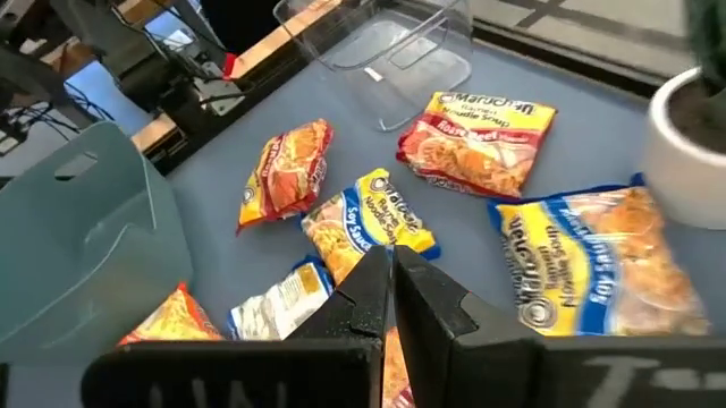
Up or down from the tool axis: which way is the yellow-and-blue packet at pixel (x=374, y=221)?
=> down
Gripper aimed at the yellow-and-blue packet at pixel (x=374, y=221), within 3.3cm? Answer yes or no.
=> no
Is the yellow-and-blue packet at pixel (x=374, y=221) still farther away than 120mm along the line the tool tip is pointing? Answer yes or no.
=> yes
